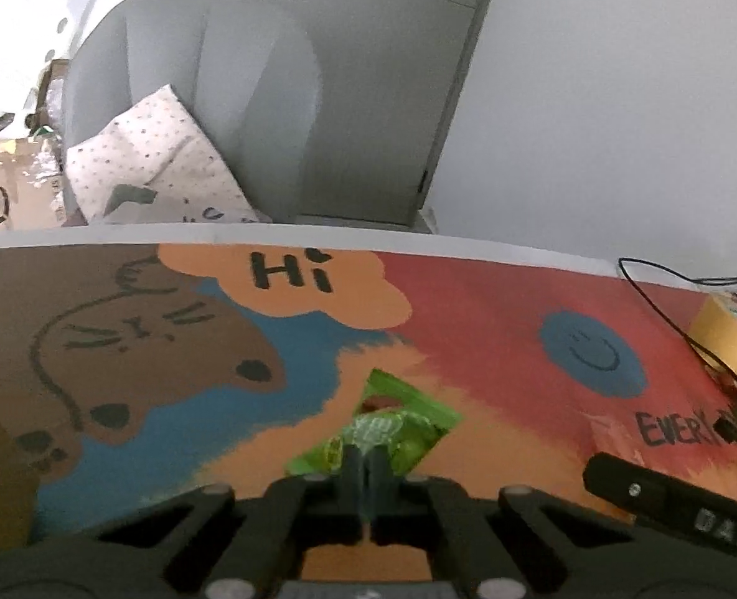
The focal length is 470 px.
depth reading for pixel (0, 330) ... 20 centimeters
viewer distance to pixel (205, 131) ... 79 centimeters
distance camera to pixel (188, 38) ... 72 centimeters
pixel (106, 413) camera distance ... 18 centimeters
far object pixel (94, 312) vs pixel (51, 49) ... pixel (51, 49)
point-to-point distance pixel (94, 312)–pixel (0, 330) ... 6 centimeters
